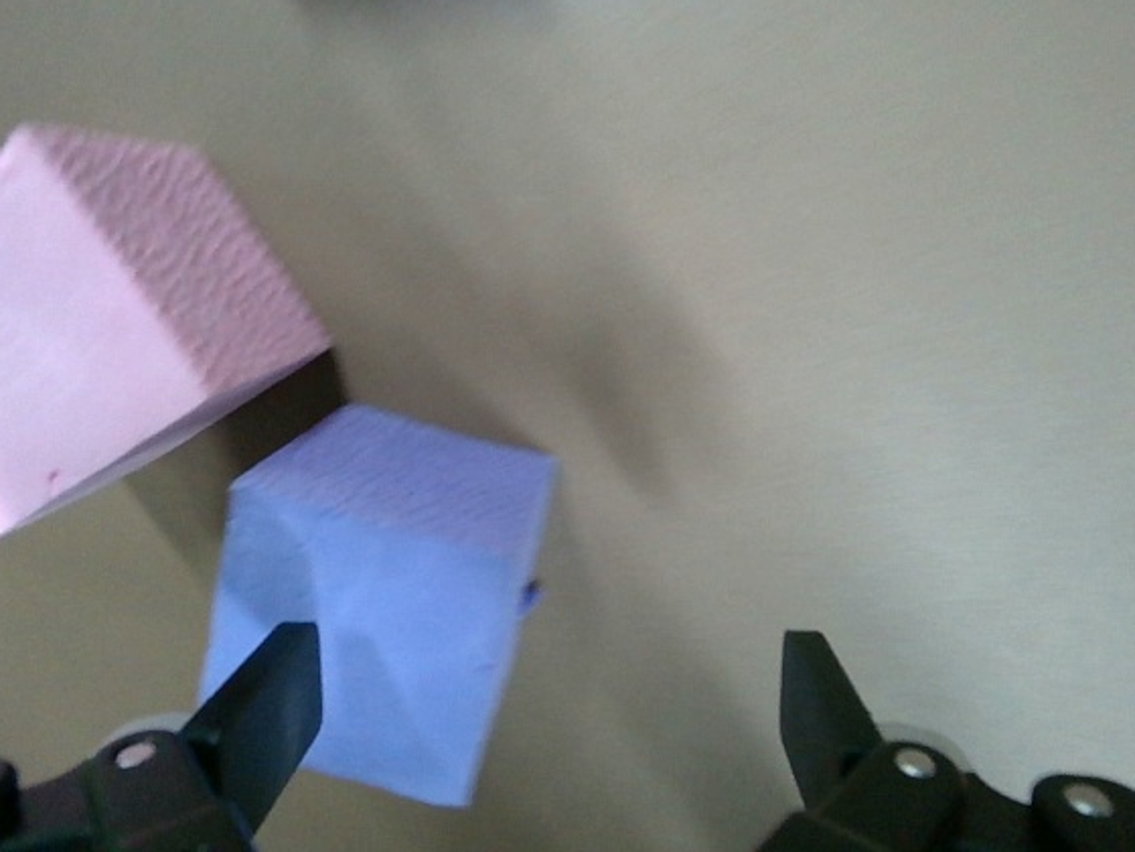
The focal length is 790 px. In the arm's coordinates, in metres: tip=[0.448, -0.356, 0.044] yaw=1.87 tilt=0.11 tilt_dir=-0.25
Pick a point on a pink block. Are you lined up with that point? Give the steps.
Pink block: at (100, 313)
Spot straight below the gripper: (576, 564)
Error right in the picture ≈ -0.083 m
Error up in the picture ≈ 0.077 m
Picture right, in the arm's axes = (cos(yaw), sin(yaw)) = (cos(1.87), sin(1.87)) = (-0.295, 0.956)
Picture up, in the arm's axes = (-sin(yaw), cos(yaw)) = (-0.956, -0.295)
Move = error right × picture right + error up × picture up = -0.083 × (-0.295, 0.956) + 0.077 × (-0.956, -0.295) = (-0.049, -0.102) m
Goal = tip + move = (0.448, -0.356) + (-0.049, -0.102) = (0.399, -0.458) m
Distance to move = √((-0.049)² + (-0.102)²) = 0.113 m
Lined up (within 0.02 m)? 0.113 ≥ 0.02, so no
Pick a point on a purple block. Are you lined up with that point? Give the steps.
Purple block: at (384, 589)
Spot straight below the gripper: (576, 564)
Error right in the picture ≈ -0.032 m
Error up in the picture ≈ 0.021 m, after correcting for the viewing angle (in raw pixels, the point is below the landing spot)
Picture right, in the arm's axes = (cos(yaw), sin(yaw)) = (cos(1.87), sin(1.87)) = (-0.295, 0.956)
Picture up, in the arm's axes = (-sin(yaw), cos(yaw)) = (-0.956, -0.295)
Move = error right × picture right + error up × picture up = -0.032 × (-0.295, 0.956) + 0.021 × (-0.956, -0.295) = (-0.011, -0.037) m
Goal = tip + move = (0.448, -0.356) + (-0.011, -0.037) = (0.437, -0.393) m
Distance to move = √((-0.011)² + (-0.037)²) = 0.039 m
Lined up (within 0.02 m)? 0.039 ≥ 0.02, so no
